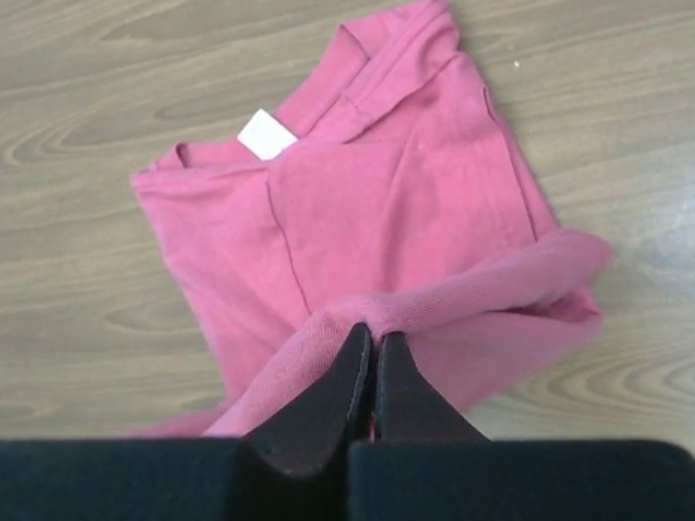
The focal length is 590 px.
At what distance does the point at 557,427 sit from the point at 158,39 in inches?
15.47

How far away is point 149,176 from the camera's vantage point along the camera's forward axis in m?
0.440

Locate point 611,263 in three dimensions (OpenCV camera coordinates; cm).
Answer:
(14.5, 0.2, 31.2)

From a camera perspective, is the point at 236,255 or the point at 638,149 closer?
the point at 638,149

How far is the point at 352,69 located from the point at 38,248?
300 mm

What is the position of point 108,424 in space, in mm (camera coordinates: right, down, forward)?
(-178, 123, 457)

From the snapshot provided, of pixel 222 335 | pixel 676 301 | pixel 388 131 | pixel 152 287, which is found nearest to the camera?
pixel 676 301

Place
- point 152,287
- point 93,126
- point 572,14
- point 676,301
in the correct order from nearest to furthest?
1. point 676,301
2. point 572,14
3. point 152,287
4. point 93,126

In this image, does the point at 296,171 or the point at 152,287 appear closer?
the point at 296,171

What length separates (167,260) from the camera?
43.4 cm

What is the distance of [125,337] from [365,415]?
39.7 centimetres

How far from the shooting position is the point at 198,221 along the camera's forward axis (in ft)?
1.408

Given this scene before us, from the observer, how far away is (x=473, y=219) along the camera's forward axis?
0.344 meters

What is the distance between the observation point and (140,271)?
17.82 inches

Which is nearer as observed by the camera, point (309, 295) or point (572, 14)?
point (572, 14)

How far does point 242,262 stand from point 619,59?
269mm

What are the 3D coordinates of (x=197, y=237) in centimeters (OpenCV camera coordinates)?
(-10.6, -1.6, 42.9)

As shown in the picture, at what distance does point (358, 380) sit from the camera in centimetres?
10.6

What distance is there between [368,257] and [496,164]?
0.316ft

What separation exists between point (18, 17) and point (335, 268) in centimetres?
37.4

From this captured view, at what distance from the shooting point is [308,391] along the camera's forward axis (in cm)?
10.1

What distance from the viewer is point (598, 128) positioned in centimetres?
31.9

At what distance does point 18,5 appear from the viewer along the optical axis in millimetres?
526
